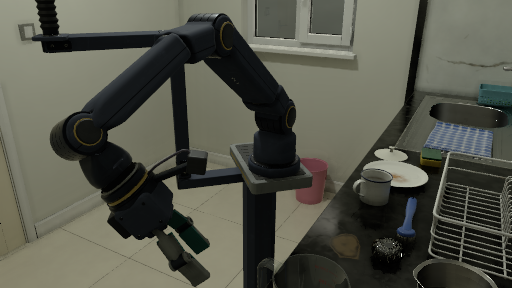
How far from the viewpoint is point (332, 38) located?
8.599ft

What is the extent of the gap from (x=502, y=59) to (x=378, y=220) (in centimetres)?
163.9

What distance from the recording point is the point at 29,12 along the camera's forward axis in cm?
207.8

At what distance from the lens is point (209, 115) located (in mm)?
3271

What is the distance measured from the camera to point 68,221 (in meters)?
2.52

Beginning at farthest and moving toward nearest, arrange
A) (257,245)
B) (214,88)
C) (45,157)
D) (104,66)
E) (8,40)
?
(214,88)
(104,66)
(45,157)
(8,40)
(257,245)

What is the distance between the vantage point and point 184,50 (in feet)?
1.83

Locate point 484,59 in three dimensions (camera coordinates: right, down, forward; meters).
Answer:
(1.275, -0.471, 2.171)

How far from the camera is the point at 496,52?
2.13 metres

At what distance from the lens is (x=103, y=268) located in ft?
6.93

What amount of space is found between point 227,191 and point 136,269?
98.4 centimetres

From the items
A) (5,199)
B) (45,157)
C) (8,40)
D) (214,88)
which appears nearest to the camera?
(8,40)

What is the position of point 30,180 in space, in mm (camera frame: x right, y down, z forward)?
(-1309, 212, 2259)

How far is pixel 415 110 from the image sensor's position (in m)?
2.00

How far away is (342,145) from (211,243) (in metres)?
1.14

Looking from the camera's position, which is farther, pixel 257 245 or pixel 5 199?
pixel 5 199

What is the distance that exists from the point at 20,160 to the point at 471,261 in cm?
223.8

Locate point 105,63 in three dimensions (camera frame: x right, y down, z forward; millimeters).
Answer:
(-993, -531, 2567)

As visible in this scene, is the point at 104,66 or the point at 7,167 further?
the point at 104,66

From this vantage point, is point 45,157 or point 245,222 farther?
point 45,157

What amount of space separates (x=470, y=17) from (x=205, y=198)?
6.609 ft

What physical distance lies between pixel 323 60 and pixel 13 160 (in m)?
1.97

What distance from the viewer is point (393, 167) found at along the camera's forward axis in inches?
52.28
